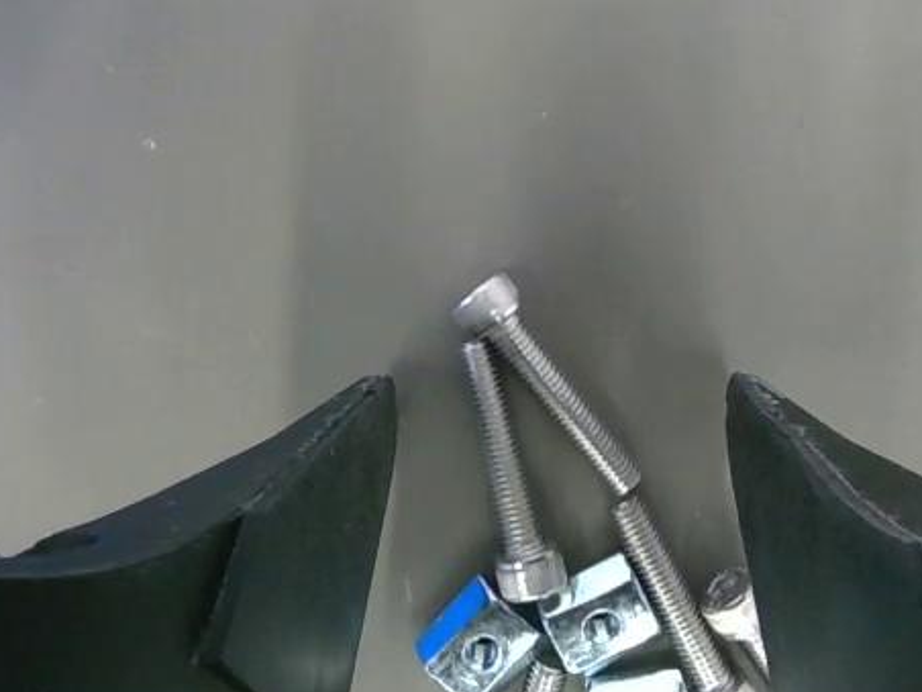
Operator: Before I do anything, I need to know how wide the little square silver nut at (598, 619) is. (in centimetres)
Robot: 1.9 cm
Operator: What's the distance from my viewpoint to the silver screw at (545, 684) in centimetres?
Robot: 15.3 cm
